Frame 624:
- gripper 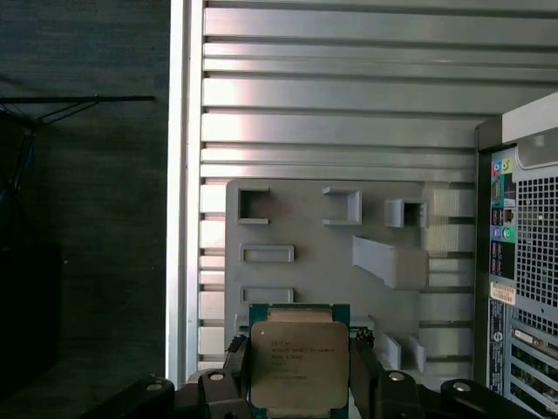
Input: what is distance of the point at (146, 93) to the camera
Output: Looks like 121.7 centimetres.
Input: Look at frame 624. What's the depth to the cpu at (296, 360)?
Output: 15.2 centimetres from the camera.
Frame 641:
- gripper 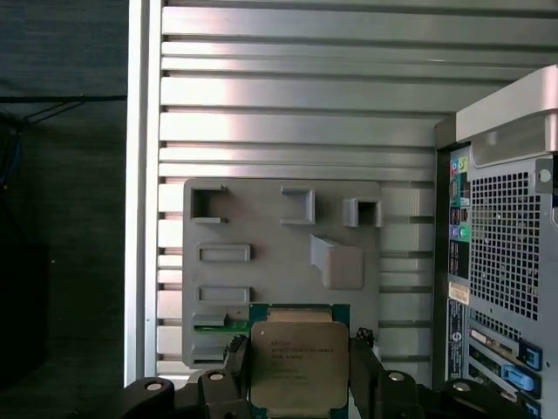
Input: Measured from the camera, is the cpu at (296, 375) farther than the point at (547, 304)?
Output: No
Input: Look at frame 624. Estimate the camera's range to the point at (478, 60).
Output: 39.1 centimetres from the camera.
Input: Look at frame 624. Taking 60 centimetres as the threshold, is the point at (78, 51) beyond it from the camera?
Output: Yes
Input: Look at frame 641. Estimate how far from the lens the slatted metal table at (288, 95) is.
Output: Roughly 38.7 centimetres.
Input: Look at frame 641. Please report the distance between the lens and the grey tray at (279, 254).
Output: The grey tray at (279, 254) sits about 38.2 centimetres away.
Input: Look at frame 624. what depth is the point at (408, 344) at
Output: It's 37.2 centimetres away.
